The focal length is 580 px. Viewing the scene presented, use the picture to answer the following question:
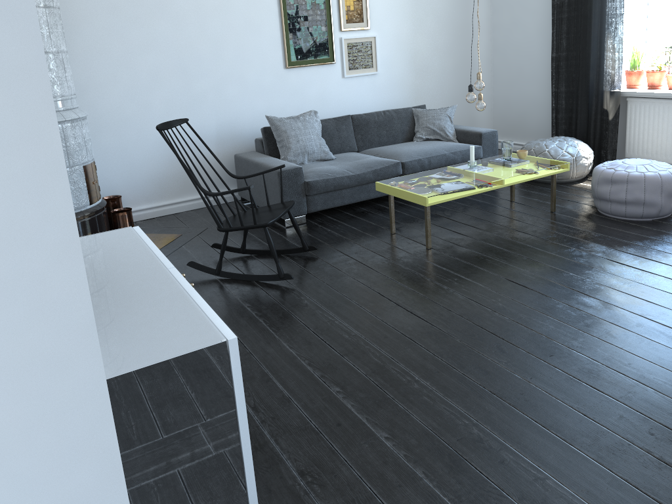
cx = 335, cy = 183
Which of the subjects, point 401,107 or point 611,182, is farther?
point 401,107

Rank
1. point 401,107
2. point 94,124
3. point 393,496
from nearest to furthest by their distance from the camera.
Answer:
point 393,496
point 94,124
point 401,107

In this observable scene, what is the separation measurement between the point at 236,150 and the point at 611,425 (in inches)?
163

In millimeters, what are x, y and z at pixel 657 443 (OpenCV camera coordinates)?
(1115, 903, 2006)

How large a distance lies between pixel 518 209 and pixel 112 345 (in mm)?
6342

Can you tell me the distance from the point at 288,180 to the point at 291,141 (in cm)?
61

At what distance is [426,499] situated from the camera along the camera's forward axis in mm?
1840

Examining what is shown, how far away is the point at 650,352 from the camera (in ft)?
8.39

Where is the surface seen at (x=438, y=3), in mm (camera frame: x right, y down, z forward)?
(1140, -2005, 6455)

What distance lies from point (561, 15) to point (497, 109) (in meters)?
1.48

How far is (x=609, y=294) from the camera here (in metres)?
3.13

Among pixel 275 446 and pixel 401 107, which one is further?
pixel 401 107

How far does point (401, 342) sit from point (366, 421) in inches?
24.3

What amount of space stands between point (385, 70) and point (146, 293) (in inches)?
206

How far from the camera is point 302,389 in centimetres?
248

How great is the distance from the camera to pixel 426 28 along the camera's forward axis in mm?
6439

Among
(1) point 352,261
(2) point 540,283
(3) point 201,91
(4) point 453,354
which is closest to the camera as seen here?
(4) point 453,354

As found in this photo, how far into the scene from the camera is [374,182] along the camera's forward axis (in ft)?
16.5

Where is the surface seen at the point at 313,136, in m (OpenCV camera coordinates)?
(-0.20, -0.42, 5.19)

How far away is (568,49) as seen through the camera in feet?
19.2

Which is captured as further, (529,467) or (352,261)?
(352,261)

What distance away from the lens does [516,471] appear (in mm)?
1927

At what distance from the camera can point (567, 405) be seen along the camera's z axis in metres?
2.24
